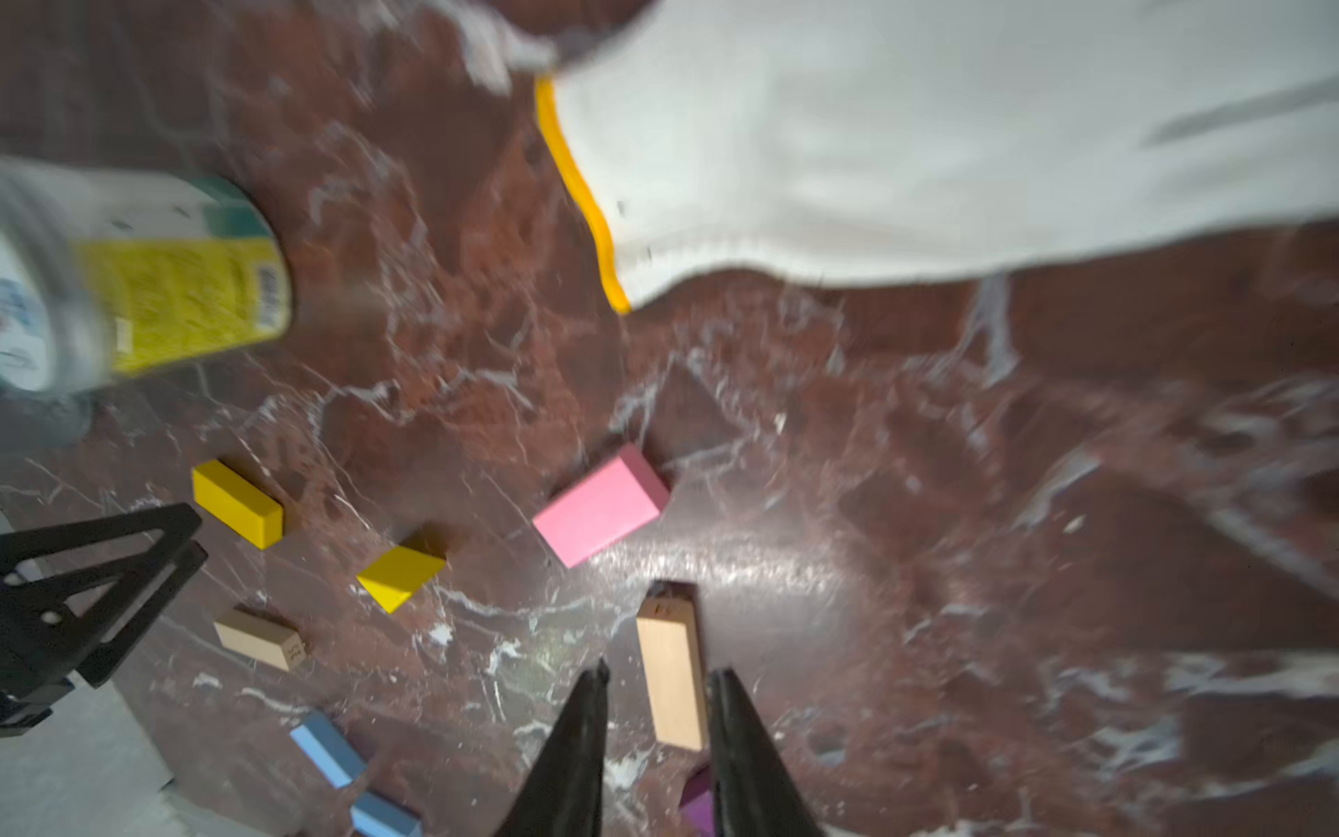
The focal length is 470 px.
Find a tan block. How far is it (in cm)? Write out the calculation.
Location: (670, 653)
Endpoints: (663, 598), (683, 747)
Size in the image = √((683 − 663)² + (747 − 598)²) = 150 px
True size ≈ 7.8 cm
Distance from the camera = focal length × true size / size in the image = 470 × 7.8 / 150 = 24.4 cm
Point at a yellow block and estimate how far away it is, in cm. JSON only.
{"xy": [238, 504], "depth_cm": 30.2}
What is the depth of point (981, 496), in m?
0.168
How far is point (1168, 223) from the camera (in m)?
0.122
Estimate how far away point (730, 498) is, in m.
0.201
